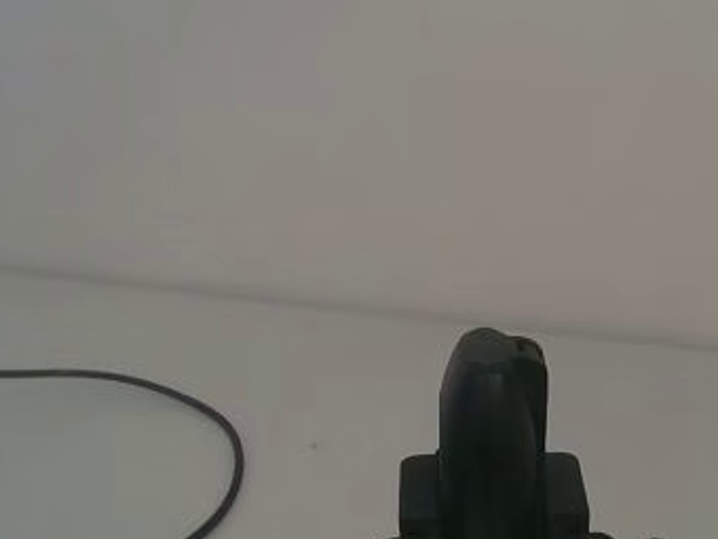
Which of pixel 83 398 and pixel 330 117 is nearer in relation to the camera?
pixel 83 398

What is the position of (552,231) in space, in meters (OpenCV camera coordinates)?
(0.131, -0.026, 0.553)

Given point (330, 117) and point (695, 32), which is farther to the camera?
point (330, 117)

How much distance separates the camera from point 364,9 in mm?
527

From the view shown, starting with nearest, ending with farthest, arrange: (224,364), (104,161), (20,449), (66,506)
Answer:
(66,506) < (20,449) < (224,364) < (104,161)

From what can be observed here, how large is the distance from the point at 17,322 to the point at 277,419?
0.759 feet

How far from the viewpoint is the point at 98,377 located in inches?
20.79

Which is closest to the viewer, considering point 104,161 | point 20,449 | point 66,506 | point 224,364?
point 66,506

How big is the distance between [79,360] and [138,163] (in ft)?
0.491

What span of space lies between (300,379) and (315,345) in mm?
42

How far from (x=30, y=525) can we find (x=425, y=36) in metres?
0.351

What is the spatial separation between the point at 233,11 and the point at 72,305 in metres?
0.242

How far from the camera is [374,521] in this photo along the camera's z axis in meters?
0.398

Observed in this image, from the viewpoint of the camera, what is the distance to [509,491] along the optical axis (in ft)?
0.486

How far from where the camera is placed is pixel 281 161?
23.00 inches

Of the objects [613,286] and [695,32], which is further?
[613,286]

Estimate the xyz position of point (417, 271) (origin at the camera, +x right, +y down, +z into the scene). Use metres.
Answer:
(0.042, 0.002, 0.591)

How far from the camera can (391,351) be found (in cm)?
54.9

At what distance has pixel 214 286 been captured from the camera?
0.640 meters

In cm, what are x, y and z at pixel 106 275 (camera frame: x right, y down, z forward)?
(-19.2, 0.6, 66.5)

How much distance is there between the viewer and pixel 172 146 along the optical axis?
0.602 m

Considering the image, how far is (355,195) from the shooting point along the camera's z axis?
1.901ft

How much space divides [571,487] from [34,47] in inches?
21.65
